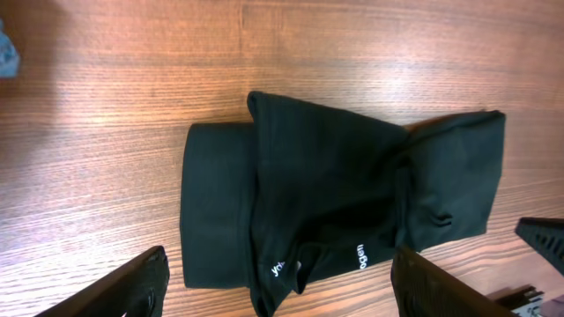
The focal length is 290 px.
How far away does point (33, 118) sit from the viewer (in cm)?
21.3

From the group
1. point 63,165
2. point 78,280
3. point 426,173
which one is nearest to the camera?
point 63,165

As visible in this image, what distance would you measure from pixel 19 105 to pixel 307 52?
235 millimetres

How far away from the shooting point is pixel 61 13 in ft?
0.665

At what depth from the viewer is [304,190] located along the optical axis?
0.278 meters

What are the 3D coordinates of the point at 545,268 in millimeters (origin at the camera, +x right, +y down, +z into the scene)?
(508, 210, 548)

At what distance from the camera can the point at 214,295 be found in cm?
30.6

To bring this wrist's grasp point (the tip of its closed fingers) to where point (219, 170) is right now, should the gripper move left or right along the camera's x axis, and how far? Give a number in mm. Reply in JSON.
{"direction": "left", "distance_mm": 57}

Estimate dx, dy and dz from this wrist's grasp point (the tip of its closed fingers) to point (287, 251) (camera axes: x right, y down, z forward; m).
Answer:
(0.006, 0.058, 0.191)

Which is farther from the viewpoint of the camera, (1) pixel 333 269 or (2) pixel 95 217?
(1) pixel 333 269

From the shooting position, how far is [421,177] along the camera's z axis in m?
0.324

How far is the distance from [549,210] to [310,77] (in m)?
0.525

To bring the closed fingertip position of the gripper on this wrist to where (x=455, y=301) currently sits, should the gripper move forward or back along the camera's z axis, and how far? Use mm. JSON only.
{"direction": "back", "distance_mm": 33}

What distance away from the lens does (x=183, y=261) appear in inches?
11.01

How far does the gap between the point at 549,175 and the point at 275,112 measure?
508 millimetres

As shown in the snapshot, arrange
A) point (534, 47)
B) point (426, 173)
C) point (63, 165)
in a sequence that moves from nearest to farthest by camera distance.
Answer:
point (63, 165)
point (426, 173)
point (534, 47)

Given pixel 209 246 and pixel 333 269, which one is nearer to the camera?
pixel 209 246

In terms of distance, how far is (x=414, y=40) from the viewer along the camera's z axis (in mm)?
312

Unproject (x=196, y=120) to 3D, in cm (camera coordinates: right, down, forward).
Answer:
(-7.6, -3.5, 25.4)

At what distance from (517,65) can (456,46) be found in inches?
4.62

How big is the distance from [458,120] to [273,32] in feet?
0.828

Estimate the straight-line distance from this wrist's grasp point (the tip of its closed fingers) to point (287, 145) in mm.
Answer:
169

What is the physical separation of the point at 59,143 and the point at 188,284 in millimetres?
173

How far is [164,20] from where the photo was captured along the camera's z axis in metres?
0.226

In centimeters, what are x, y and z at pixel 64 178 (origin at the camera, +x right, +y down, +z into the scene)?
(-17.7, 1.5, 23.0)

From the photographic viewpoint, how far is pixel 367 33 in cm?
29.0

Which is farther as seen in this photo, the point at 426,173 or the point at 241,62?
the point at 426,173
